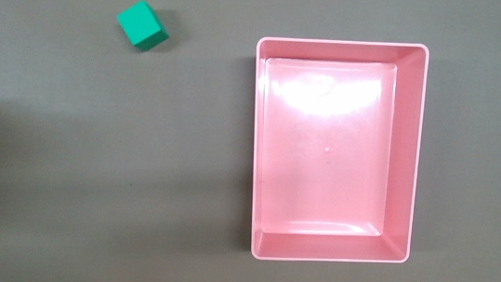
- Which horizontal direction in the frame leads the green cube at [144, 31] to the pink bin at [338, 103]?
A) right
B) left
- A
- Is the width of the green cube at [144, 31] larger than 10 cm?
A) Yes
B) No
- B
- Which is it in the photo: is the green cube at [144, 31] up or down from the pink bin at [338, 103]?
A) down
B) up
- B
